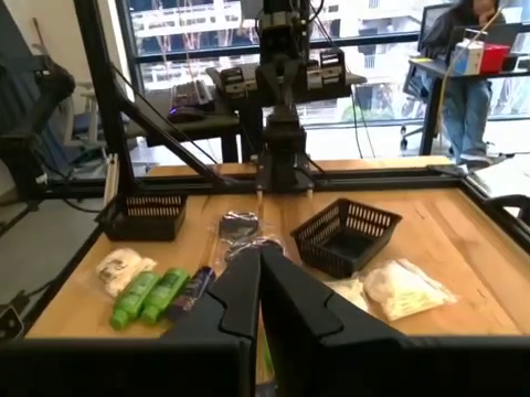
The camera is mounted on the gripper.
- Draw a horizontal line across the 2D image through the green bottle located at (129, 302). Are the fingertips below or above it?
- Above
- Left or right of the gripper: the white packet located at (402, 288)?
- Right
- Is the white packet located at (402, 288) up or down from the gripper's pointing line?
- Down
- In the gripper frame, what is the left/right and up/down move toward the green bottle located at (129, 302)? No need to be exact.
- Left: 15 cm; down: 25 cm
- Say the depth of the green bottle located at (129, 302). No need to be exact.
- ~49 cm
